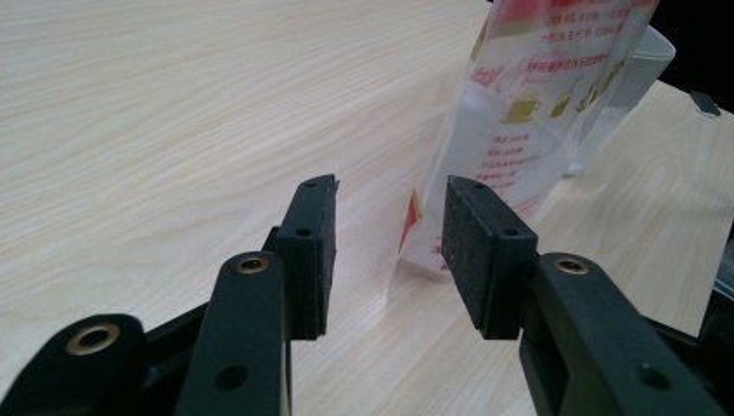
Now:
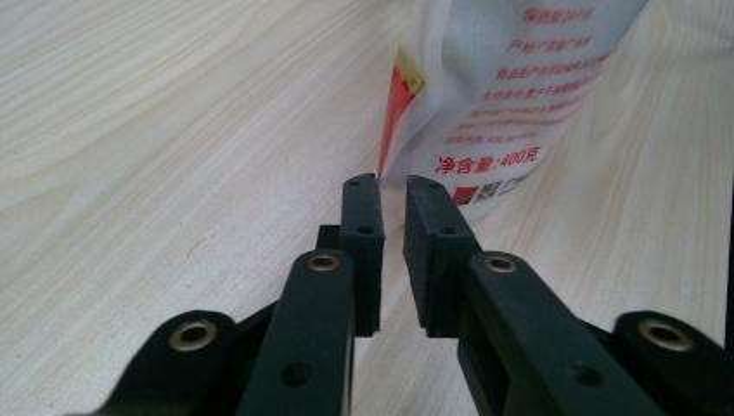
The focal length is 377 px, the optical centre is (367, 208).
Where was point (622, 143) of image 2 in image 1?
[622, 259]
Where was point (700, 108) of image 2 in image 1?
[689, 247]
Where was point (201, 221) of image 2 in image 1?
hidden
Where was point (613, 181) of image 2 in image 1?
hidden
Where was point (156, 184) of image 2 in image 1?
hidden
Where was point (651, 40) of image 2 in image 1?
[661, 188]
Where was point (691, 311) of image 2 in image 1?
hidden
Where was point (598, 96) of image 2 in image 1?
[610, 221]
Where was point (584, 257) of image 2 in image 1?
hidden
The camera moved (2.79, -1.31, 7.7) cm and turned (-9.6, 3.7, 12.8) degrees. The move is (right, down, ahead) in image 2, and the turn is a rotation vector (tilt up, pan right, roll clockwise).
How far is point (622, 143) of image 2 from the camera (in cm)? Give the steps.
Match in image 1: (622, 259)
Lens distortion: small
Corrected for the turn = (622, 259) rotated by (9.6, -3.7, -12.8) degrees = (587, 142)
Shift in x = 587 - 622 = -35 px
Pixels from centre = 587 - 367 = 220 px
Depth = (focal length × move right - pixels from centre × move ahead) / shift = (377 × 2.79 - 220 × 7.7) / (-35) = (1051.83 - 1694) / (-35) = -642.17 / (-35) = 18.3 cm
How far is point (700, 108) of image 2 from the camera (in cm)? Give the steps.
Match in image 1: (689, 247)
Lens distortion: small
Corrected for the turn = (689, 247) rotated by (9.6, -3.7, -12.8) degrees = (646, 117)
Shift in x = 646 - 700 = -54 px
Pixels from centre = 646 - 367 = 279 px
Depth = (focal length × move right - pixels from centre × move ahead) / shift = (377 × 2.79 - 279 × 7.7) / (-54) = (1051.83 - 2148.3) / (-54) = -1096.47 / (-54) = 20.3 cm
